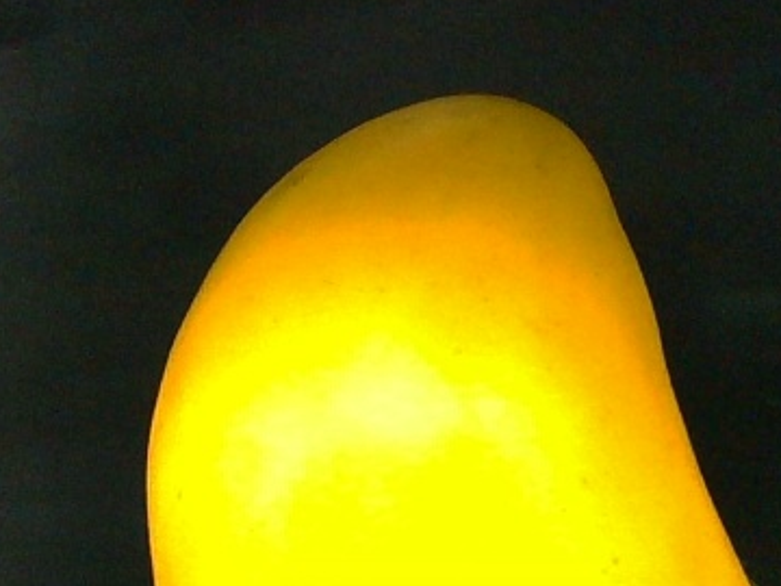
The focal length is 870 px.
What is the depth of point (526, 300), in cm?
7.4
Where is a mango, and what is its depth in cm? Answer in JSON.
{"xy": [463, 526], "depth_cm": 6.9}
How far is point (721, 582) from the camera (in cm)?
7.4
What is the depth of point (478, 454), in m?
0.069
